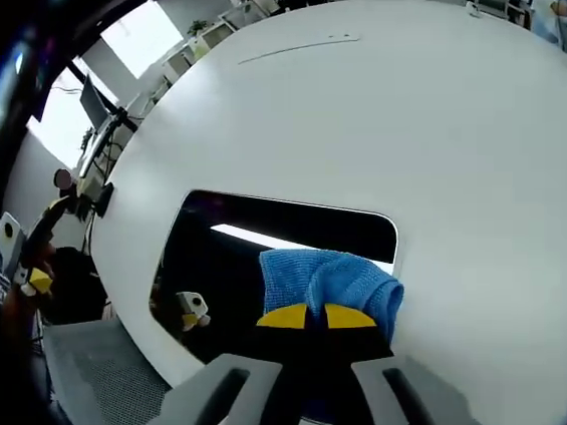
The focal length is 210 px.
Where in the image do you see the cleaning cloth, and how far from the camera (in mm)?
(328, 280), 114 mm

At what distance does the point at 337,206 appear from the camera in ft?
0.514

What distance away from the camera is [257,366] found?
0.190 ft

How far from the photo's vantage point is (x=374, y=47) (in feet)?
0.795

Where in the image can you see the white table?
[393,117]

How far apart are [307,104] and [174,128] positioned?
308mm

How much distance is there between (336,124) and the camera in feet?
0.635

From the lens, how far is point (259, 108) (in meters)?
0.263

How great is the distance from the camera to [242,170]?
0.218 m

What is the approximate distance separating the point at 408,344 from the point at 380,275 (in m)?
0.054

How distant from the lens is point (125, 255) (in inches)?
10.72

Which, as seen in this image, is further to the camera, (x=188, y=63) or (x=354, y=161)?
(x=188, y=63)

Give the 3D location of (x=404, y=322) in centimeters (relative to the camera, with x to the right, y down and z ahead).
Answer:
(7.5, 7.1, 10.4)

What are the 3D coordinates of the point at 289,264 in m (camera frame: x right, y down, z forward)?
(0.003, 0.031, 0.125)

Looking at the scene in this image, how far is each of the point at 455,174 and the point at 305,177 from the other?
0.423 ft

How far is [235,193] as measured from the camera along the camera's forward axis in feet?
0.671

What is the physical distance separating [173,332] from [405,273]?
0.220 m

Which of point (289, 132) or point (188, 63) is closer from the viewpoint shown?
point (289, 132)

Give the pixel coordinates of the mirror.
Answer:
[234,258]

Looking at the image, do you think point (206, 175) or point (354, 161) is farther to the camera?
point (206, 175)
